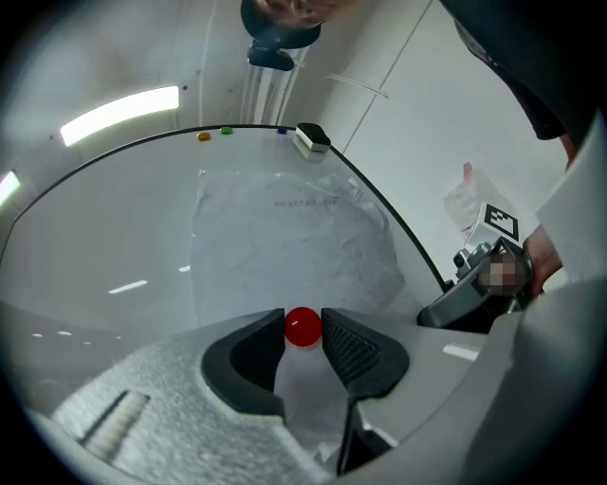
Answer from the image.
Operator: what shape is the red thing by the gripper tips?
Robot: round, like a circle
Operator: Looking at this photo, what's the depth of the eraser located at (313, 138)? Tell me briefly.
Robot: The camera is 298 mm from the eraser located at (313, 138).
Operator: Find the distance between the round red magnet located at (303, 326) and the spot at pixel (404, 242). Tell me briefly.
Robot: Close to 251 mm.
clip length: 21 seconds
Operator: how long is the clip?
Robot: 21 seconds
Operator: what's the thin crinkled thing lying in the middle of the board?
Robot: it's a large wrinkled sheet of white paper.
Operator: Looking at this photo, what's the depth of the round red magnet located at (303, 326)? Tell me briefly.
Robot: That's 95 mm.
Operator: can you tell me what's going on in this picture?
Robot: a fisheye view shows a black-fingered gripper with a red round thing at its tips over a white board with a crumpled sheet on it, while someone's hand is near another device on the right.
